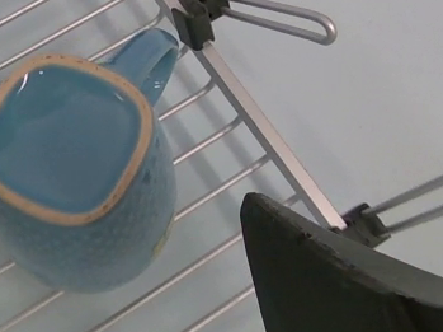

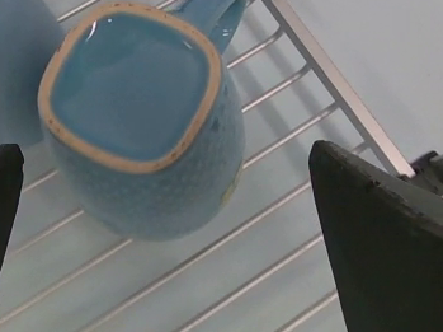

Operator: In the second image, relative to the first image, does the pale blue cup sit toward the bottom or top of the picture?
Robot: top
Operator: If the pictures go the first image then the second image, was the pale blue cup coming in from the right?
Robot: no
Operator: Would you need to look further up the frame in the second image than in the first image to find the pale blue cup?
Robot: yes
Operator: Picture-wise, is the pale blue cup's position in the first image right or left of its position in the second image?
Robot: left
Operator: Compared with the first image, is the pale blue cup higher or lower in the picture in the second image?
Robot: higher
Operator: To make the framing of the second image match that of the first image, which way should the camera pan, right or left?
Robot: right
